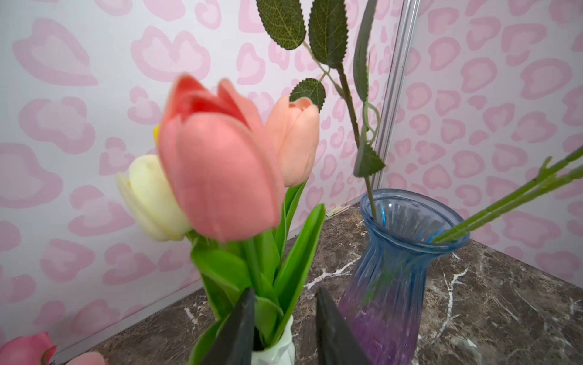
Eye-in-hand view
Query: Which way does the white tulip at (x=146, y=190) slide in the picture if it's pulled away from the white vase at (x=284, y=352), right or left?
Result: Left
Query: After a quarter turn clockwise, is the white tulip at (x=146, y=190) below or above the salmon-pink tulip at (x=292, y=126)?
Result: Above
Query: Which of the white vase at (x=284, y=352) or the salmon-pink tulip at (x=292, y=126) would a wiper moving upward from the image's bottom border reach sooner?
Result: The white vase
Query: Flicking between left and right images of a stereo camera here, which would appear to jump more: the white vase at (x=284, y=352) or the white tulip at (x=146, y=190)?
Result: The white tulip
